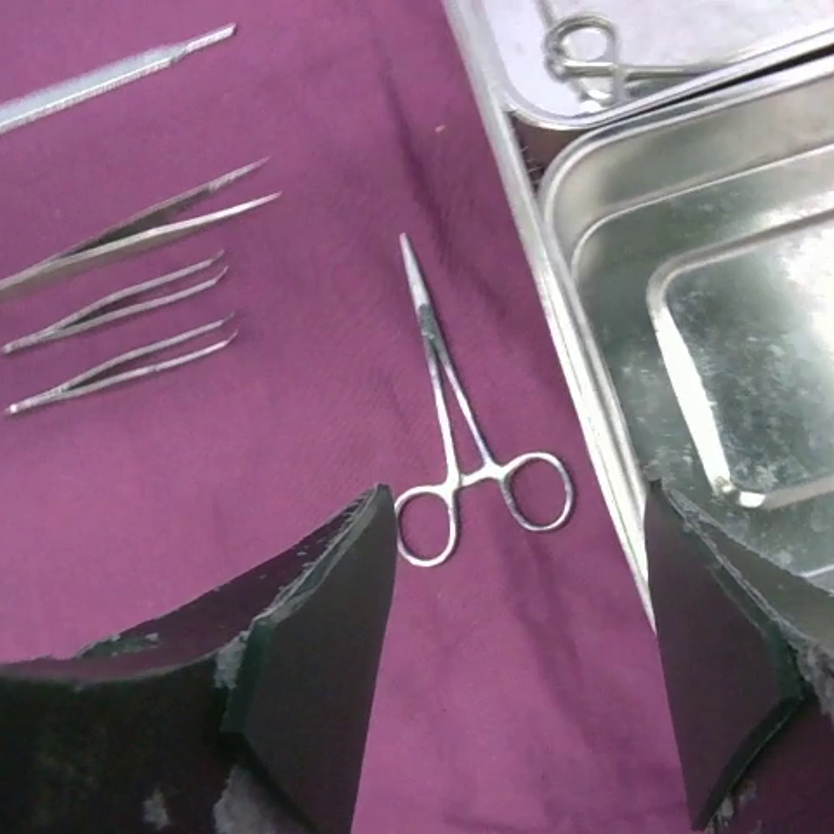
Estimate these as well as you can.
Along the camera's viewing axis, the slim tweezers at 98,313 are 0.30 metres out.
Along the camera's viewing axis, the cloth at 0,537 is 0.28 metres out.
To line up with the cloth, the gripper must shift left.
